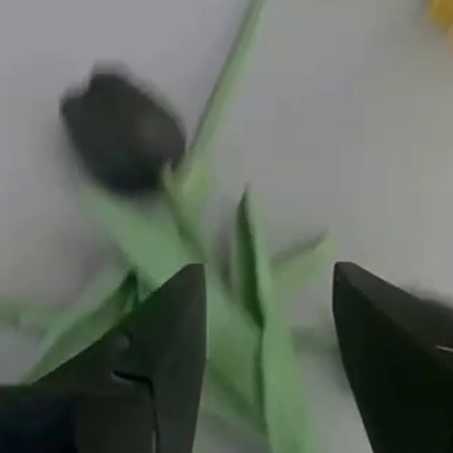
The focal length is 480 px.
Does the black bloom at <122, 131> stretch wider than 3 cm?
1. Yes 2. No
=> 1
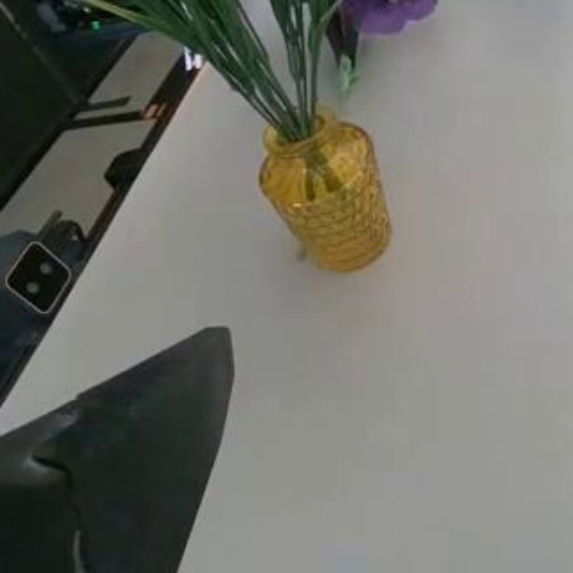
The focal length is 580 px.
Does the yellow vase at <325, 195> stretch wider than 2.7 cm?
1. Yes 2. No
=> 1
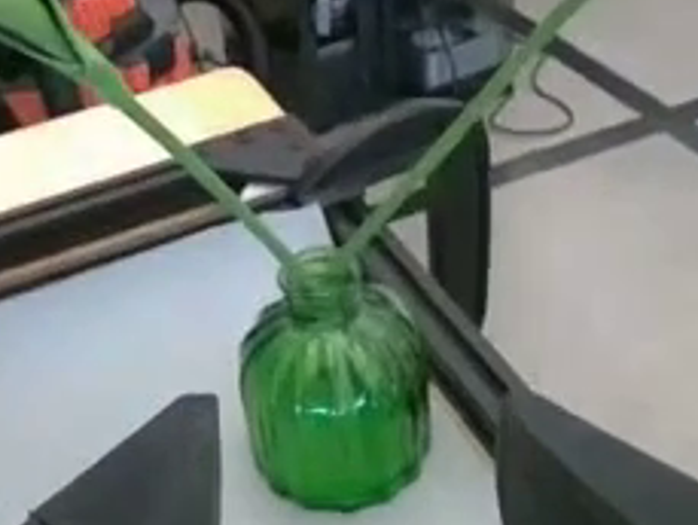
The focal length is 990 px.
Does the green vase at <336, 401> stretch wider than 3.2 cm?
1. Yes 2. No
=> 1
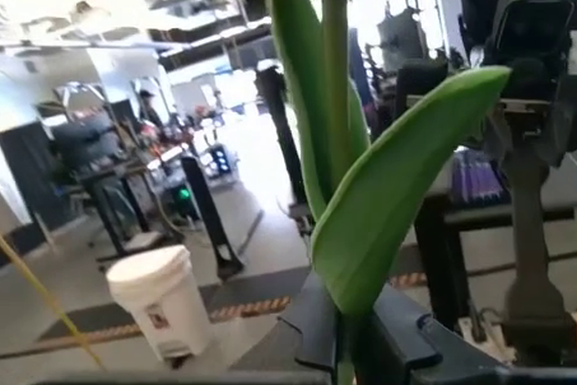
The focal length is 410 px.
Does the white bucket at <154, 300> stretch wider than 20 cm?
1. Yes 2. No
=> 1
